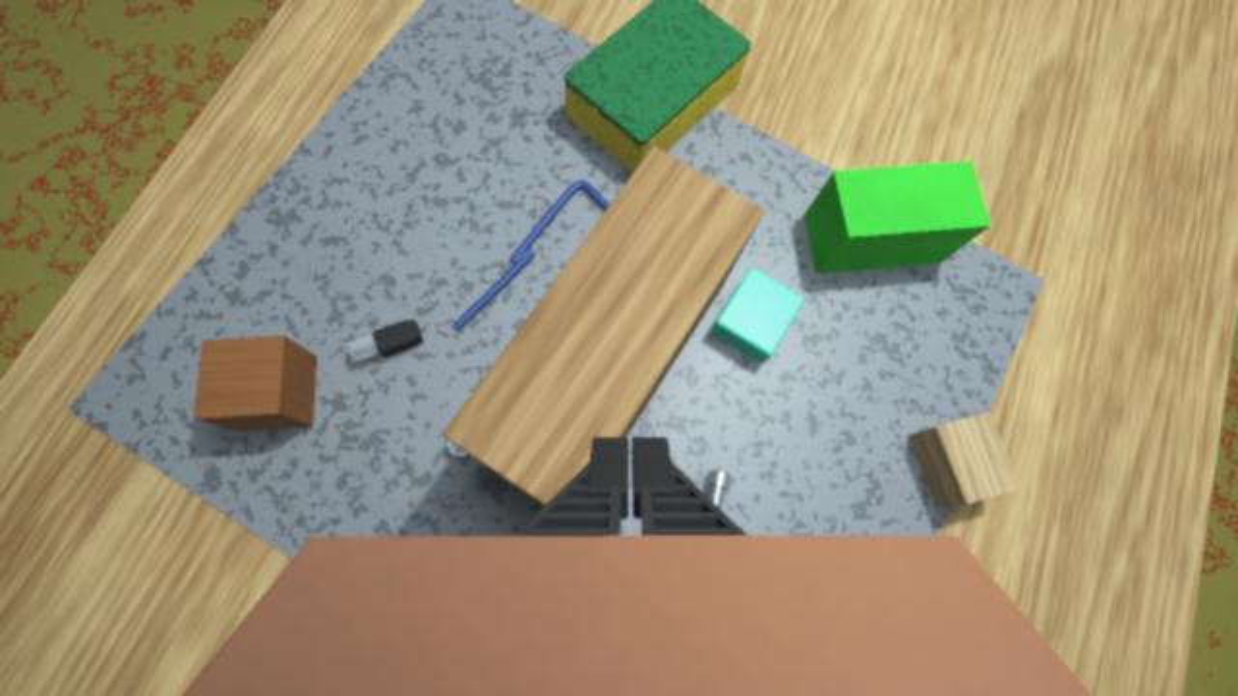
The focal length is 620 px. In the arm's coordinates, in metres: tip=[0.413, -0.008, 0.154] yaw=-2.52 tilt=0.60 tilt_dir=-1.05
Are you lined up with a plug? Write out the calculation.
Plug: at (385, 341)
Spot straight below the gripper: (608, 490)
Offset right in the image ≈ -0.124 m
Offset up in the image ≈ 0.080 m
Image right, in the arm's axes = (cos(yaw), sin(yaw)) = (cos(-2.52), sin(-2.52)) = (-0.813, -0.582)
Image up, in the arm's axes = (-sin(yaw), cos(yaw)) = (0.582, -0.813)
Move = offset right * image right + offset up * image up = -0.124 * (-0.813, -0.582) + 0.080 * (0.582, -0.813) = (0.147, 0.007) m
New position = tip + move = (0.413, -0.008) + (0.147, 0.007) = (0.560, -0.001) m
Distance to move = sqrt(0.147^2 + 0.007^2) = 0.147 m
Lined up (within 0.02 m)? 0.147 >= 0.02, so no
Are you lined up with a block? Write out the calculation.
Block: at (606, 327)
Spot straight below the gripper: (608, 490)
Offset right in the image ≈ -0.003 m
Offset up in the image ≈ 0.063 m
Image right, in the arm's axes = (cos(yaw), sin(yaw)) = (cos(-2.52), sin(-2.52)) = (-0.813, -0.582)
Image up, in the arm's axes = (-sin(yaw), cos(yaw)) = (0.582, -0.813)
Move = offset right * image right + offset up * image up = -0.003 * (-0.813, -0.582) + 0.063 * (0.582, -0.813) = (0.039, -0.049) m
New position = tip + move = (0.413, -0.008) + (0.039, -0.049) = (0.452, -0.057) m
Distance to move = sqrt(0.039^2 + (-0.049)^2) = 0.063 m
Lined up (within 0.02 m)? 0.063 >= 0.02, so no
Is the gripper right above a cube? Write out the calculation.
Cube: at (256, 383)
Spot straight below the gripper: (608, 490)
Offset right in the image ≈ -0.175 m
Offset up in the image ≈ 0.049 m
Image right, in the arm's axes = (cos(yaw), sin(yaw)) = (cos(-2.52), sin(-2.52)) = (-0.813, -0.582)
Image up, in the arm's axes = (-sin(yaw), cos(yaw)) = (0.582, -0.813)
Move = offset right * image right + offset up * image up = -0.175 * (-0.813, -0.582) + 0.049 * (0.582, -0.813) = (0.171, 0.062) m
New position = tip + move = (0.413, -0.008) + (0.171, 0.062) = (0.584, 0.054) m
Distance to move = sqrt(0.171^2 + 0.062^2) = 0.182 m
Lined up (within 0.02 m)? 0.182 >= 0.02, so no
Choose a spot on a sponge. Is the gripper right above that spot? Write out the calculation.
Sponge: at (654, 78)
Spot straight below the gripper: (608, 490)
Offset right in the image ≈ 0.027 m
Offset up in the image ≈ 0.238 m
Image right, in the arm's axes = (cos(yaw), sin(yaw)) = (cos(-2.52), sin(-2.52)) = (-0.813, -0.582)
Image up, in the arm's axes = (-sin(yaw), cos(yaw)) = (0.582, -0.813)
Move = offset right * image right + offset up * image up = 0.027 * (-0.813, -0.582) + 0.238 * (0.582, -0.813) = (0.117, -0.209) m
New position = tip + move = (0.413, -0.008) + (0.117, -0.209) = (0.530, -0.217) m
Distance to move = sqrt(0.117^2 + (-0.209)^2) = 0.240 m
Lined up (within 0.02 m)? 0.240 >= 0.02, so no
